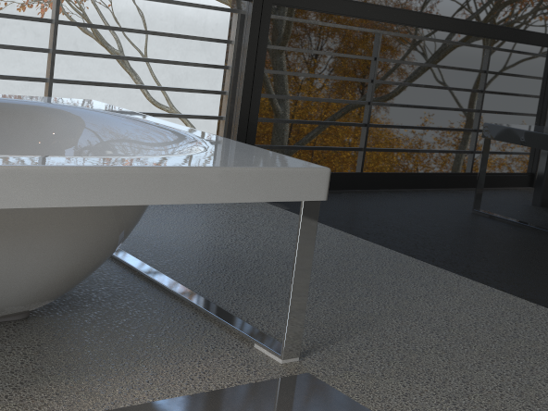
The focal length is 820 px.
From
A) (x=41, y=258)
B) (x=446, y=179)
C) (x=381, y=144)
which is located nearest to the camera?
(x=41, y=258)

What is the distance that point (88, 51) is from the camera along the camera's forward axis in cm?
532

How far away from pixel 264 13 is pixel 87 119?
1.72m

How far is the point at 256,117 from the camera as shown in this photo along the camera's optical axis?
4.19 m

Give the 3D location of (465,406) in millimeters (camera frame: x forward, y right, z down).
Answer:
(2010, 450, 473)

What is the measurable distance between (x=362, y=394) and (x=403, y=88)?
173 centimetres

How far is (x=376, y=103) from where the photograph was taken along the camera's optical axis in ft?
11.6

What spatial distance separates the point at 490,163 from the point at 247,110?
150 centimetres

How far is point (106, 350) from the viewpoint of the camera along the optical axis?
203cm

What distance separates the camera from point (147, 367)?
1.97 metres

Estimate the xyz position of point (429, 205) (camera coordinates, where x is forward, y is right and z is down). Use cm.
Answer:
(333, 62, 0)

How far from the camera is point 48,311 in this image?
7.35 feet

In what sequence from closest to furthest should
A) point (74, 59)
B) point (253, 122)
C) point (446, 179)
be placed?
point (446, 179), point (253, 122), point (74, 59)

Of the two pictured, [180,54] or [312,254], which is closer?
[312,254]

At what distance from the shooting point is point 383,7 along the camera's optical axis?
3.48 metres

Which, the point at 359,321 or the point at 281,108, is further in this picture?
the point at 281,108

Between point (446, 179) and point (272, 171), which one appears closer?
point (272, 171)

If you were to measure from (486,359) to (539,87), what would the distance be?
3.54 ft

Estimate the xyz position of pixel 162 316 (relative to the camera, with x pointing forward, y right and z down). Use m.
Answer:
(2.33, -0.31, 0.31)

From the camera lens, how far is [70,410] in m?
1.70

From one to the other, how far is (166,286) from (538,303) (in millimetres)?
1331

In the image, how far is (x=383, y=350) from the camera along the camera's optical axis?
2306 mm

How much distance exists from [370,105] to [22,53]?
2.54 metres
